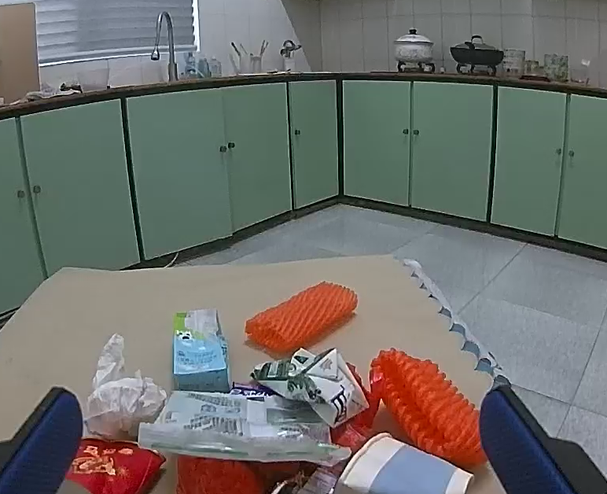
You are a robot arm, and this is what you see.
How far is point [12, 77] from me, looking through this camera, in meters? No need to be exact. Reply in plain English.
In camera coordinates, point [12, 77] has a depth of 1.5 meters.
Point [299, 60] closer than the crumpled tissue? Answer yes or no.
No
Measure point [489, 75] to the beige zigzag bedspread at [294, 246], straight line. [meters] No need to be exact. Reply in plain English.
I'd need a view that shows the beige zigzag bedspread, and this one doesn't.
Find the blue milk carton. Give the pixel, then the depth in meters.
[200, 350], 0.4 meters
